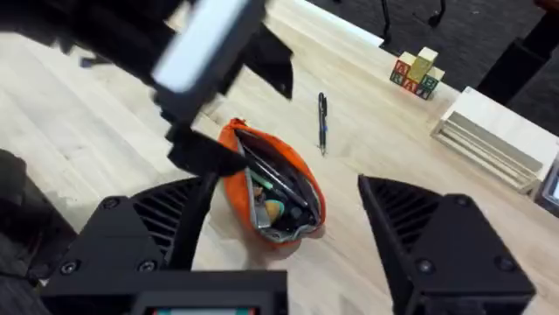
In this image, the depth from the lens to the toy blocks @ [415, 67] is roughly 62.8 centimeters.
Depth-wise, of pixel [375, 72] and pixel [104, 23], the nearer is pixel [104, 23].
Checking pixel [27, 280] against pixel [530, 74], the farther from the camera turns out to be pixel [530, 74].
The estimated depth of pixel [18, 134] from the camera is 58.9 centimeters.
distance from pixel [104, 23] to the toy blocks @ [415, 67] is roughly 55.4 centimeters
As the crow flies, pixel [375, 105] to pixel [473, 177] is 22.4 centimeters.
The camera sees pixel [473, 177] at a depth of 57.4 centimeters.
